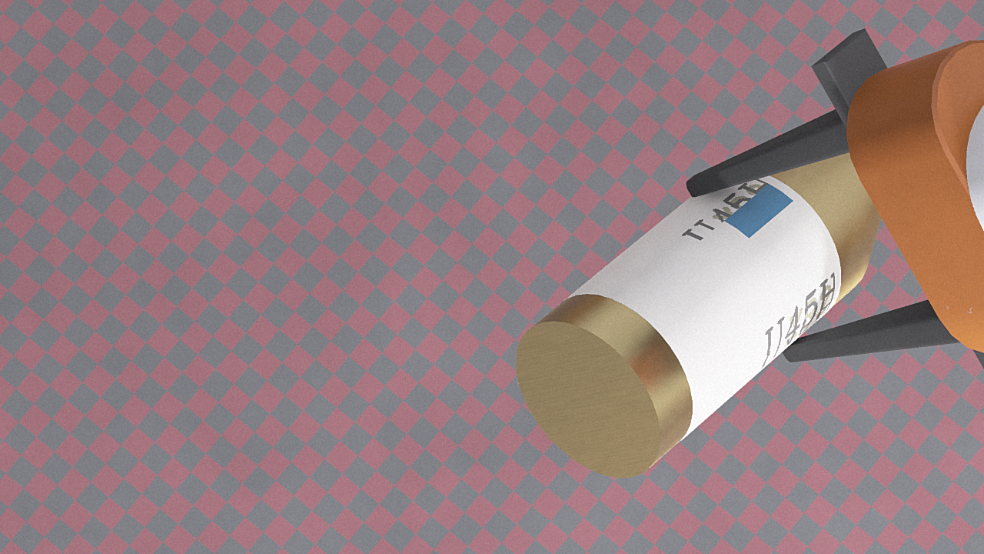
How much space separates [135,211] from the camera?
4.636ft

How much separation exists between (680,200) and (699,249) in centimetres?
36.0

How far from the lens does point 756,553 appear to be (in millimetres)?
1388

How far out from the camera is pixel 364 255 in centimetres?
140.8

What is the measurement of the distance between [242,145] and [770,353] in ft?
1.317

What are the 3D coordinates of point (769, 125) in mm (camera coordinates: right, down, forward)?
(106, -57, 1412)

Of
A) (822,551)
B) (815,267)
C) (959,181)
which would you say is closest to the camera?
(959,181)

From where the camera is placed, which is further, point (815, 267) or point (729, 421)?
point (729, 421)

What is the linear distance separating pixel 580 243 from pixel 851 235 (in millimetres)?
337

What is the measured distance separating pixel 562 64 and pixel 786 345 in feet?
1.202

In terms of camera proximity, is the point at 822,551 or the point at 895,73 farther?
the point at 822,551

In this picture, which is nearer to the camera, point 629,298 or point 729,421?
point 629,298

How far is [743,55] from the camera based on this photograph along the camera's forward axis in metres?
1.417

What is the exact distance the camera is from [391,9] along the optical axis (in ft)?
4.667

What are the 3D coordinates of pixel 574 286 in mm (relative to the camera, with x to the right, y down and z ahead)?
(31, 4, 1405)

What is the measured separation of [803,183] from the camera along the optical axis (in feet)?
3.524

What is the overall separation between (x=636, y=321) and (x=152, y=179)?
42.5cm

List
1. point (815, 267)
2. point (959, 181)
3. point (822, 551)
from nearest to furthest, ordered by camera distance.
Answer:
point (959, 181) → point (815, 267) → point (822, 551)

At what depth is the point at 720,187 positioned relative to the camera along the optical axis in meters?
1.064

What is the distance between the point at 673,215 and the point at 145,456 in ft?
1.266

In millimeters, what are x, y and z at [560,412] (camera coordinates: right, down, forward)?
(19, 38, 1050)

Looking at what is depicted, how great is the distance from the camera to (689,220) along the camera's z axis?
1061mm

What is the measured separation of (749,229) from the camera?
1058 millimetres
